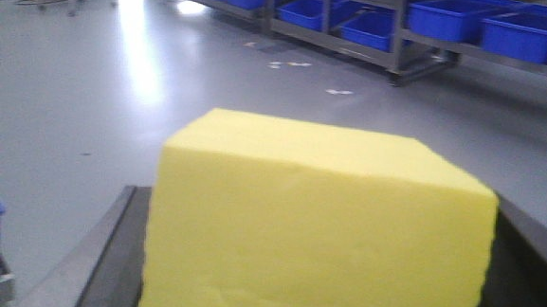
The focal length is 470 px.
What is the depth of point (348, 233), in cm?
7.9
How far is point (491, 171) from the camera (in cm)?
204.2
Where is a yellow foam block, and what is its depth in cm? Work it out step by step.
Location: (312, 225)
Opposite edges: (149, 216), (490, 253)
Apparent size = sqrt((490 - 149)^2 + (253 - 216)^2) = 343 px
Actual size: about 6.0 cm
Depth = focal length * actual size / apparent size = 470 * 6.0 / 343 = 8.2 cm
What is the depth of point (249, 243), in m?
0.078
